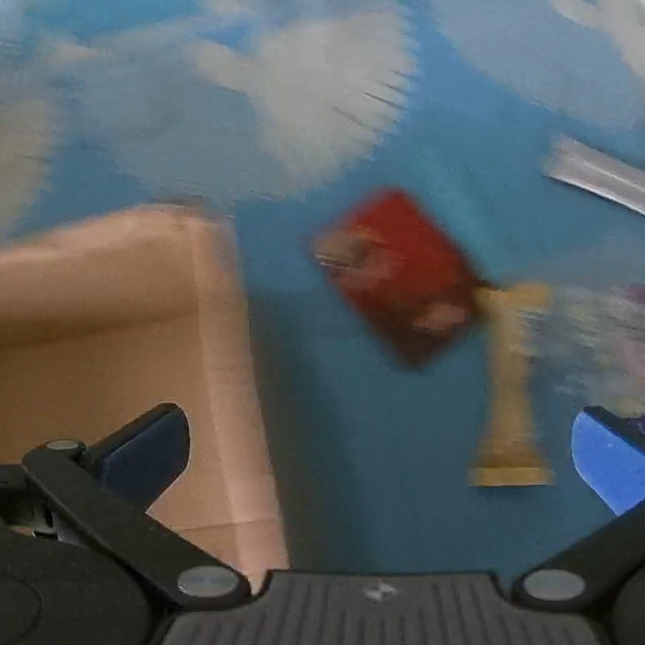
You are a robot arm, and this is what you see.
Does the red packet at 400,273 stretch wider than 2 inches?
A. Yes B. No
A

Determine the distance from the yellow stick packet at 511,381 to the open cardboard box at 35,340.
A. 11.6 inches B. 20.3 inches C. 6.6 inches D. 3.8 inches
A

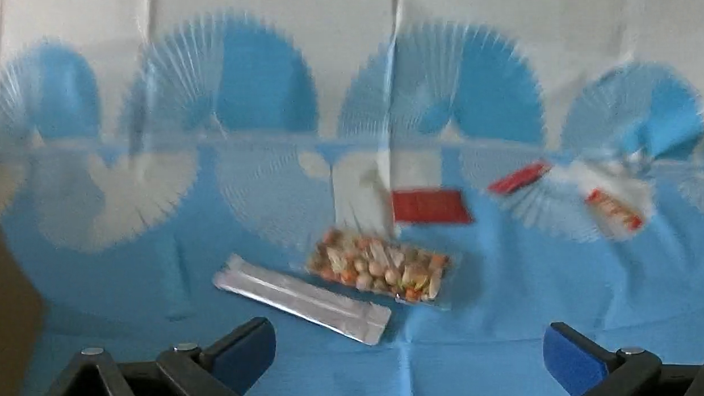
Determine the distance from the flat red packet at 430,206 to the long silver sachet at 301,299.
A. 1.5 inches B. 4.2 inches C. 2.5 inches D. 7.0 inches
D

